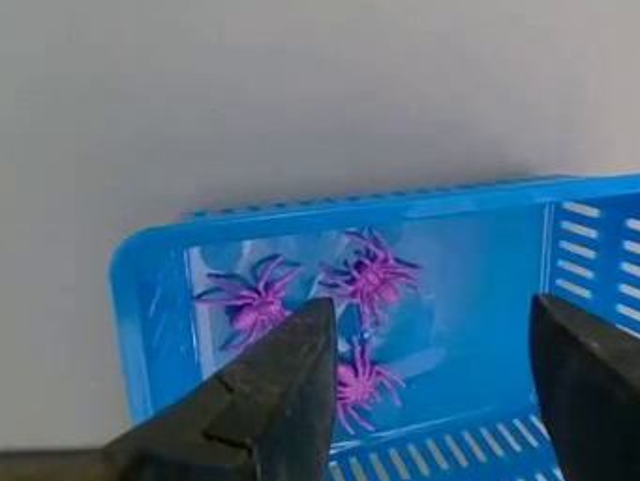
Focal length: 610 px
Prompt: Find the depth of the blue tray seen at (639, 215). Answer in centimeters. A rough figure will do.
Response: approximately 17cm

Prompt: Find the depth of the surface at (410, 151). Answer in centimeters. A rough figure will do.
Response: approximately 19cm

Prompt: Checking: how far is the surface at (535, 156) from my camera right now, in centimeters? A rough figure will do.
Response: approximately 20cm

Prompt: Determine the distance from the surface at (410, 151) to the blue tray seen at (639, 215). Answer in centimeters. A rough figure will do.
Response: approximately 7cm

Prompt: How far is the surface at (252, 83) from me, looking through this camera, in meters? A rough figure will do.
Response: approximately 0.17m

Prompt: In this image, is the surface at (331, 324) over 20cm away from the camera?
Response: no

